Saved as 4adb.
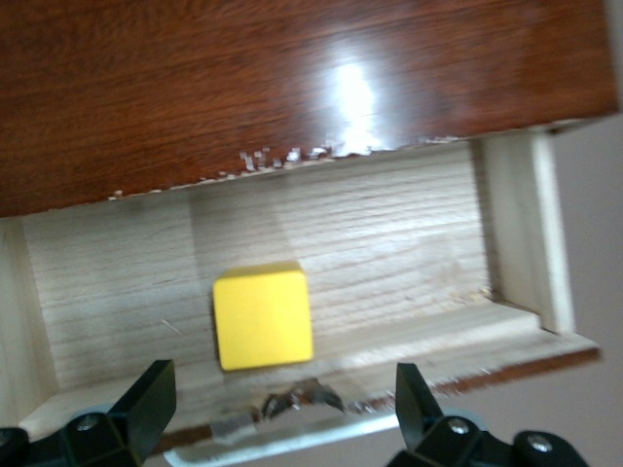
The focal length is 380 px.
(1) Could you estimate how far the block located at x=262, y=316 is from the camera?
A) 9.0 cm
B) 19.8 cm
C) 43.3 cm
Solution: B) 19.8 cm
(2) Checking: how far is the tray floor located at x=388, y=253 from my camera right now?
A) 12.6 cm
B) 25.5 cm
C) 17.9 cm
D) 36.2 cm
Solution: B) 25.5 cm
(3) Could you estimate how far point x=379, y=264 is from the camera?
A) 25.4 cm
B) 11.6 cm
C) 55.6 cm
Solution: A) 25.4 cm
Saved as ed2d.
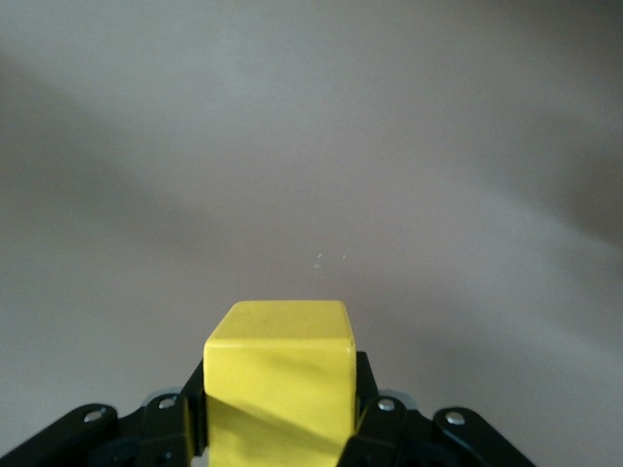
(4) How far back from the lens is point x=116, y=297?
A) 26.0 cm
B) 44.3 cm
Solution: B) 44.3 cm
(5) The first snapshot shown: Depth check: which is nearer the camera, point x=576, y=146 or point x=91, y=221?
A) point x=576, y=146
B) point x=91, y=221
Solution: B) point x=91, y=221
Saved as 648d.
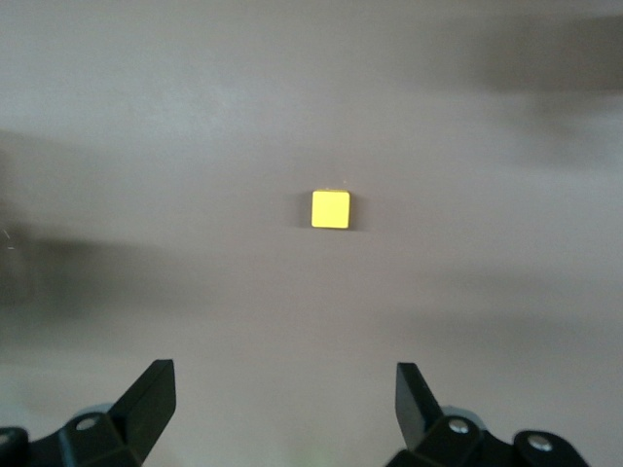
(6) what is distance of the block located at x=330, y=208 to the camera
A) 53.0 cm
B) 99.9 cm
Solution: A) 53.0 cm
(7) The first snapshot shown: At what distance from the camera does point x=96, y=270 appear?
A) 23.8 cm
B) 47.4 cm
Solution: A) 23.8 cm
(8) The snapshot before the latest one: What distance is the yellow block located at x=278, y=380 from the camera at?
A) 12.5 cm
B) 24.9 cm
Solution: A) 12.5 cm
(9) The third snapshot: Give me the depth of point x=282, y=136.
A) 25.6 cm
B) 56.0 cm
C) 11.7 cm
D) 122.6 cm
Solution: B) 56.0 cm
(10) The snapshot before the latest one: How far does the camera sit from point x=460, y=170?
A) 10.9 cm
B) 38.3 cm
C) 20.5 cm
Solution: B) 38.3 cm
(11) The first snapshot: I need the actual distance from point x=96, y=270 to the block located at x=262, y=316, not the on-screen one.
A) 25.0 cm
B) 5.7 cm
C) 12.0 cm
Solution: C) 12.0 cm
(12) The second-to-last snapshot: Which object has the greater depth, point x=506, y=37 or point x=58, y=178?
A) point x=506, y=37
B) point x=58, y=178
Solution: B) point x=58, y=178
